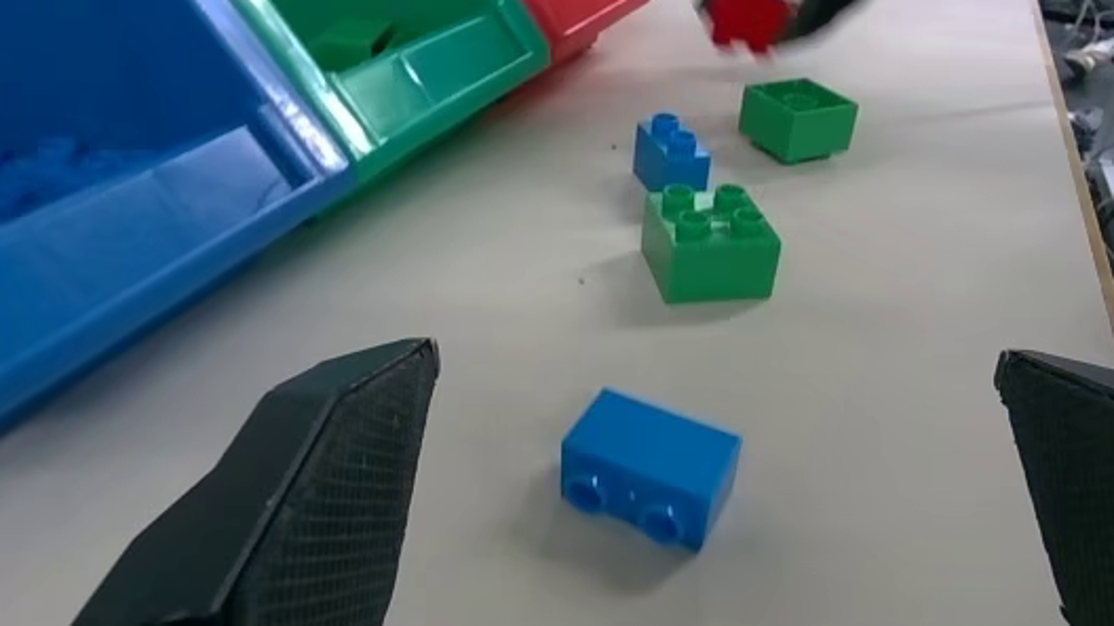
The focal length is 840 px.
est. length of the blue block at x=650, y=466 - 0.033 metres
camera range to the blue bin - 0.160 metres
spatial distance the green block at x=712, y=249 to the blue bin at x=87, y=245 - 0.143 metres
